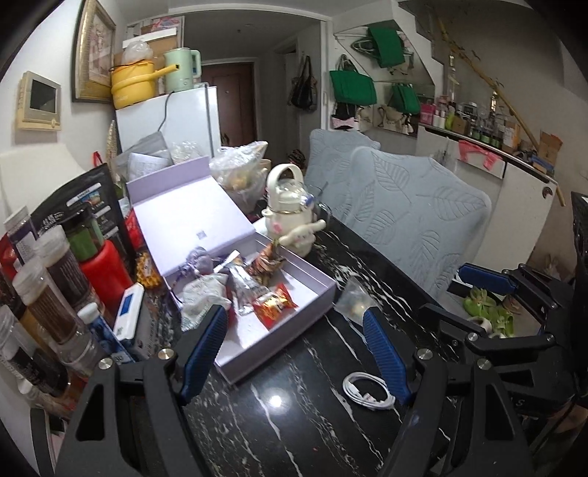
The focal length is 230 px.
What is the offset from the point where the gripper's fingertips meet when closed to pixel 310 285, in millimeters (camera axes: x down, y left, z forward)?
(33, -33, 281)

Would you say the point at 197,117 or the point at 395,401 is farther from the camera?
the point at 197,117

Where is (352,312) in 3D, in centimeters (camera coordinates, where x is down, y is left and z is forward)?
(9.6, -8.9, 32.0)

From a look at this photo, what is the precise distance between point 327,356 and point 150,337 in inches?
11.28

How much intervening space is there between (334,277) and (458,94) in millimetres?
2016

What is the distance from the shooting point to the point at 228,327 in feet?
1.129

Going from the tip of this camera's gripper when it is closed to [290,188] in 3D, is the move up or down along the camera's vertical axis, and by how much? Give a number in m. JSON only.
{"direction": "up", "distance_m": 0.150}

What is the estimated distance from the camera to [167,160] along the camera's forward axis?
555 mm

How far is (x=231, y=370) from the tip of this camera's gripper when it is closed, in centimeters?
19.2

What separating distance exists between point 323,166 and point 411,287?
765 mm

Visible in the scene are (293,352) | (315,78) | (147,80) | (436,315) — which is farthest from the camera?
(315,78)

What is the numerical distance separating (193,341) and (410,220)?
23.35 inches

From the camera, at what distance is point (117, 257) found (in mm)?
307

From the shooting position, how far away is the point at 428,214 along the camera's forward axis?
19.75 inches

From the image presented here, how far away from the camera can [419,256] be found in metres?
0.518

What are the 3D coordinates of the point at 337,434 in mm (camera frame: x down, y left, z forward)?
(234, -56, 207)

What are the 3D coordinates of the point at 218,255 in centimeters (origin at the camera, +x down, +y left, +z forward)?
(1.4, 14.9, 43.8)

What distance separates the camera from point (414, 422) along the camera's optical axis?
0.136 feet

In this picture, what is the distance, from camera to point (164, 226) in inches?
16.63

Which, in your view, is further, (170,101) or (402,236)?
(170,101)

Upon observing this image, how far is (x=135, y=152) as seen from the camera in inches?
20.11

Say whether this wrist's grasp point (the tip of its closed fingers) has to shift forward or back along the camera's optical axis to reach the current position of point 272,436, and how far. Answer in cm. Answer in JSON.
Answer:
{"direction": "forward", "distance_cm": 7.8}

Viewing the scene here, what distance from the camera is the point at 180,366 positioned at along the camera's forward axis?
0.222ft

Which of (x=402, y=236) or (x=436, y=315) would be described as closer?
(x=436, y=315)

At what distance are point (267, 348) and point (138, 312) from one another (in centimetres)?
20.8

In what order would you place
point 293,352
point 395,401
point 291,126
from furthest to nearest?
point 291,126 → point 293,352 → point 395,401

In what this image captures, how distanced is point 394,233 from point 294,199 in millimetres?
329
